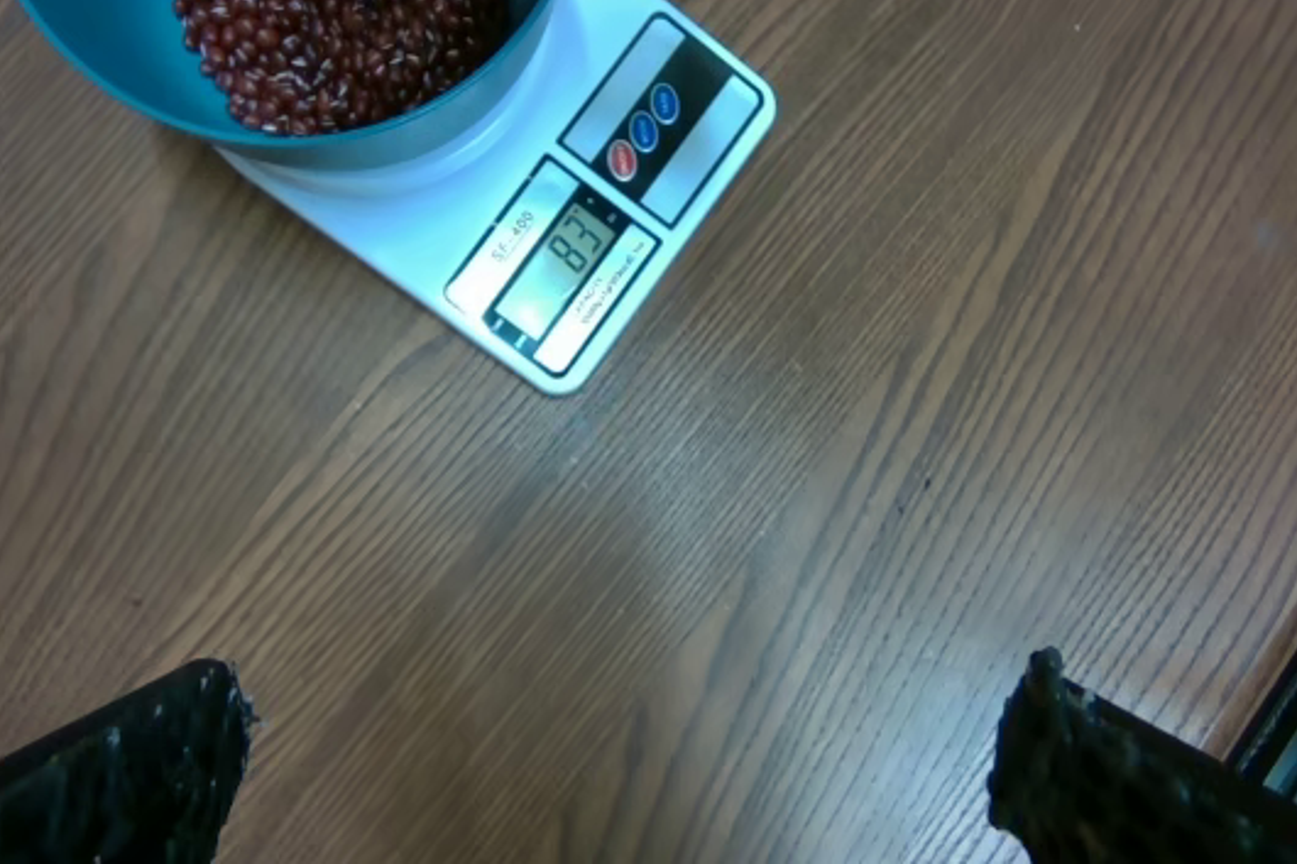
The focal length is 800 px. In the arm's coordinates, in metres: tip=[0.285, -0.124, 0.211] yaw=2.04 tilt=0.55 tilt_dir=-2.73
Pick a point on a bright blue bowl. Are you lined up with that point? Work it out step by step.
Bright blue bowl: at (111, 23)
Going straight down, the gripper lands at: (609, 564)
Offset right in the image ≈ -0.156 m
Offset up in the image ≈ 0.168 m
Image right, in the arm's axes = (cos(yaw), sin(yaw)) = (cos(2.04), sin(2.04)) = (-0.452, 0.892)
Image up, in the arm's axes = (-sin(yaw), cos(yaw)) = (-0.892, -0.452)
Move = offset right * image right + offset up * image up = -0.156 * (-0.452, 0.892) + 0.168 * (-0.892, -0.452) = (-0.079, -0.215) m
Goal = tip + move = (0.285, -0.124) + (-0.079, -0.215) = (0.206, -0.339) m
Length of the move = sqrt((-0.079)^2 + (-0.215)^2) = 0.229 m
Lined up (within 0.02 m)? 0.229 >= 0.02, so no
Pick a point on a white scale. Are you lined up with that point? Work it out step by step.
White scale: at (529, 226)
Going straight down, the gripper lands at: (609, 564)
Offset right in the image ≈ -0.032 m
Offset up in the image ≈ 0.127 m
Image right, in the arm's axes = (cos(yaw), sin(yaw)) = (cos(2.04), sin(2.04)) = (-0.452, 0.892)
Image up, in the arm's axes = (-sin(yaw), cos(yaw)) = (-0.892, -0.452)
Move = offset right * image right + offset up * image up = -0.032 * (-0.452, 0.892) + 0.127 * (-0.892, -0.452) = (-0.099, -0.086) m
Goal = tip + move = (0.285, -0.124) + (-0.099, -0.086) = (0.186, -0.210) m
Length of the move = sqrt((-0.099)^2 + (-0.086)^2) = 0.131 m
Lined up (within 0.02 m)? 0.131 >= 0.02, so no
